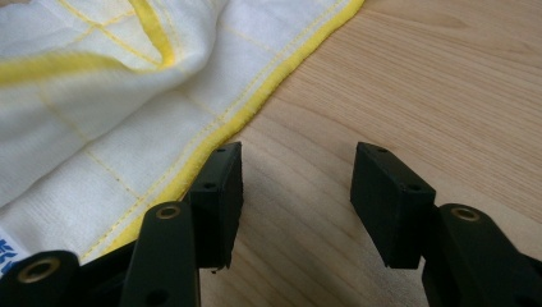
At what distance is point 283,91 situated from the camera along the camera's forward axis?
0.440ft

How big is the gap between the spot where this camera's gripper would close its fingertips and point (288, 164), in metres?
0.005

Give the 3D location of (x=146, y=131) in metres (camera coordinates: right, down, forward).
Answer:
(-0.055, -0.010, 0.122)

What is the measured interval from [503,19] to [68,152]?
232 millimetres

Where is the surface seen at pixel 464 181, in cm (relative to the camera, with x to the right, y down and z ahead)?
(7.9, 1.1, 11.2)

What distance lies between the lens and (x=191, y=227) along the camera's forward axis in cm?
6.0

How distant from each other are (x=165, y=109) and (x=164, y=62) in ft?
0.083

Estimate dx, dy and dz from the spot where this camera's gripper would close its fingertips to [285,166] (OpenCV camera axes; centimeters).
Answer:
(-0.3, -0.1, 0.4)

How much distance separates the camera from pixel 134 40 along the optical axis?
147mm

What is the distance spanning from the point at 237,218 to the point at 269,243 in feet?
0.076

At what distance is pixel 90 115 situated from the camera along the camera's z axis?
11.8cm

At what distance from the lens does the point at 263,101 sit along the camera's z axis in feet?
0.428

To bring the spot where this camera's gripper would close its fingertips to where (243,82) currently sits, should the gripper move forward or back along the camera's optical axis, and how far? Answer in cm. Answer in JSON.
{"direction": "forward", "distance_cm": 2.3}

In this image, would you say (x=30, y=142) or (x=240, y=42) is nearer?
(x=30, y=142)

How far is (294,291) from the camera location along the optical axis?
95 mm

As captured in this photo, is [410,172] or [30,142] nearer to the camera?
[410,172]

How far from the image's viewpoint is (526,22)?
15.4 centimetres

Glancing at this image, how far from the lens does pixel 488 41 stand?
5.82 inches

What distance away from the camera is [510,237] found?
0.102 meters

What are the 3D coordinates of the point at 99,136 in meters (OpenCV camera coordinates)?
(-0.076, -0.007, 0.122)

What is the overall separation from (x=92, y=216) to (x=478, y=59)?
19.3 cm

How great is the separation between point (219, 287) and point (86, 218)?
0.058 meters

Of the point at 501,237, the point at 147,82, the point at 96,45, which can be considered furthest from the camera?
the point at 96,45

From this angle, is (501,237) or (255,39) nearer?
(501,237)

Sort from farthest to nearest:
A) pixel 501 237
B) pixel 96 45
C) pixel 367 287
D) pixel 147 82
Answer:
pixel 96 45 → pixel 147 82 → pixel 367 287 → pixel 501 237

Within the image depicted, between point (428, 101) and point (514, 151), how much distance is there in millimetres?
40

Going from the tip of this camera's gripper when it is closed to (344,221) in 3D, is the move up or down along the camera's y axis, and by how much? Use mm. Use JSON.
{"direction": "down", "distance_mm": 20}
